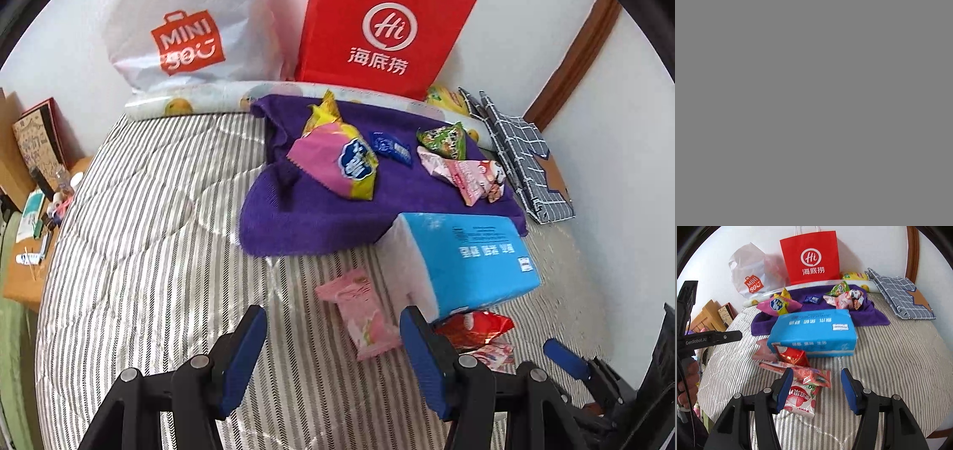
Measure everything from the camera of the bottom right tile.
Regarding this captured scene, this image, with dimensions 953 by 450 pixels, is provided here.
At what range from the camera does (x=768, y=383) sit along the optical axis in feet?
0.593

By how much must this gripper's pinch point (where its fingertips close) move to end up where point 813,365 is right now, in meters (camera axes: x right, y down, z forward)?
(-0.008, 0.006, 0.067)

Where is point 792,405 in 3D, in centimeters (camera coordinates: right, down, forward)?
(-3.8, 9.5, 14.0)

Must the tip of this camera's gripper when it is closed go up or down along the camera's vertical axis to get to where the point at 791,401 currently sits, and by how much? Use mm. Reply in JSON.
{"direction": "down", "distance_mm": 53}

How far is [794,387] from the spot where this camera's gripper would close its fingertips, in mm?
51

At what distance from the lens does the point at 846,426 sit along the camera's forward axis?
0.394ft

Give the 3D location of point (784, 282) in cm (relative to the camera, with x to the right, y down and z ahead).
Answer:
(-16.0, -29.0, 43.1)

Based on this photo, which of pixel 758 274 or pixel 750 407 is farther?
pixel 758 274

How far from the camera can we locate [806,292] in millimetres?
382

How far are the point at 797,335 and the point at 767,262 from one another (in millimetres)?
421

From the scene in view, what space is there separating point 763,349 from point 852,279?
0.442 m

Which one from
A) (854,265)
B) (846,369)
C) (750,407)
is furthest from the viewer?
(854,265)

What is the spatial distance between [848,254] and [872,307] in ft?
1.238

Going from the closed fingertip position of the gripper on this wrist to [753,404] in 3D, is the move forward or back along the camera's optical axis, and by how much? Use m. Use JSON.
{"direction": "back", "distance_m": 0.067}

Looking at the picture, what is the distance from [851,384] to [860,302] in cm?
23.6

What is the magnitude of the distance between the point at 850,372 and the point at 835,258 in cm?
41.7

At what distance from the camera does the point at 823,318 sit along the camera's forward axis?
189 mm

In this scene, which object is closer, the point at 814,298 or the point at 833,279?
the point at 814,298

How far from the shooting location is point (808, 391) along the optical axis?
148mm

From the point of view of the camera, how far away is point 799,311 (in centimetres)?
31.6

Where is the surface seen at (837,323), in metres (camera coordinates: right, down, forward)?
(0.034, -0.033, 0.176)

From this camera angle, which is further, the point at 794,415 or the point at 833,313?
the point at 833,313

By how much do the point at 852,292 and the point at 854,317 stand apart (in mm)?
74

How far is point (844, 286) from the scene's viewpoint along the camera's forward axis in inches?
12.20

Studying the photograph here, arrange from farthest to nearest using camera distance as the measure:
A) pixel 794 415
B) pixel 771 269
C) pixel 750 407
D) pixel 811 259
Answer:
pixel 771 269
pixel 811 259
pixel 794 415
pixel 750 407

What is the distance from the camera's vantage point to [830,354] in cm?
19.3

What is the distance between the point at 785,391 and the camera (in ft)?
0.278
